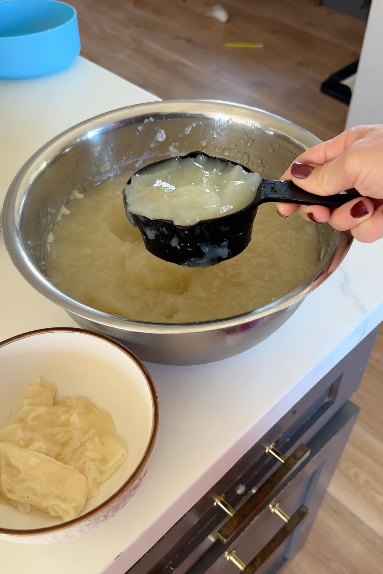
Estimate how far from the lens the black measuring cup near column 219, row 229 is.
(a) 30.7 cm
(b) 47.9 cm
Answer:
(b) 47.9 cm
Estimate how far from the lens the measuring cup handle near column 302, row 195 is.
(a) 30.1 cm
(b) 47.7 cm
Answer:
(b) 47.7 cm
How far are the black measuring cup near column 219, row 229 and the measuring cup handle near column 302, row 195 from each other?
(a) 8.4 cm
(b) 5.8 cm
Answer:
(b) 5.8 cm
